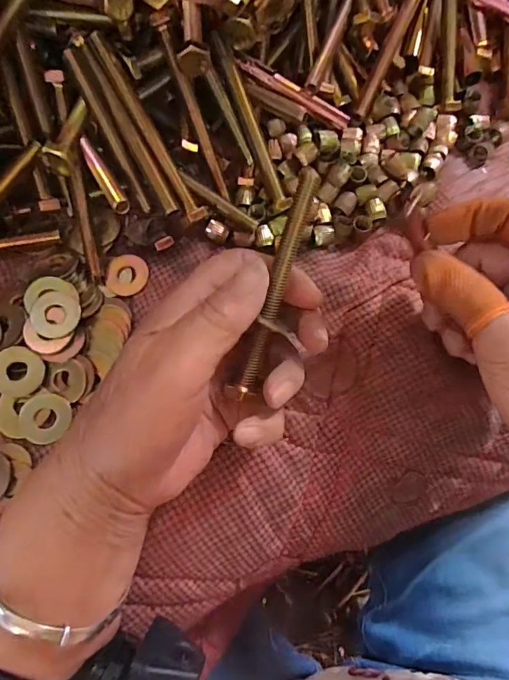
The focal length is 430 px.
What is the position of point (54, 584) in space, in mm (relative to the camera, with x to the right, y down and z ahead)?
(-77, 93, 166)

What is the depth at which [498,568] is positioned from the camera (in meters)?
0.311

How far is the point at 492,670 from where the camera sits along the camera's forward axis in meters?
0.292

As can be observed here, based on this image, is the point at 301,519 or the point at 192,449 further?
the point at 301,519

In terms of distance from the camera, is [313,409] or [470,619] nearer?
[313,409]

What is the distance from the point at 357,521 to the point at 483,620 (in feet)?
0.482

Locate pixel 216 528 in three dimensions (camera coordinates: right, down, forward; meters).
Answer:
(-0.019, 0.095, 0.219)

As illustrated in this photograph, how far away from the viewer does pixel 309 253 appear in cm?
25.5

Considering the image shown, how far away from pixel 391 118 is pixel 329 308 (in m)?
0.138

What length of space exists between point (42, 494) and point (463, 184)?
283 millimetres

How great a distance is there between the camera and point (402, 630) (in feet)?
1.068

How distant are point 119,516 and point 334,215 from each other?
198 millimetres

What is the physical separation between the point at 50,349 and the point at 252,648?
11.20 inches

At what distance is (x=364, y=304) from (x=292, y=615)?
44.7 centimetres

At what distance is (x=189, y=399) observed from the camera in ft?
0.519

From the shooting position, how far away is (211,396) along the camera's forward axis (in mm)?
209

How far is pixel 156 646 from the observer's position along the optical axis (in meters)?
0.192

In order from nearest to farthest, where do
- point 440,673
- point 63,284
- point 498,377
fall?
point 498,377, point 63,284, point 440,673

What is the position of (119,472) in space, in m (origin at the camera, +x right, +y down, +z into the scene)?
(-0.050, 0.049, 0.160)

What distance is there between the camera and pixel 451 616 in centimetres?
31.2

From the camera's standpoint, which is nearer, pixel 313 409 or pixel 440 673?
pixel 313 409

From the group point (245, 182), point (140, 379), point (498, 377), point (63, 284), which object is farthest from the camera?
point (245, 182)

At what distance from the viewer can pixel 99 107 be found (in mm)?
224
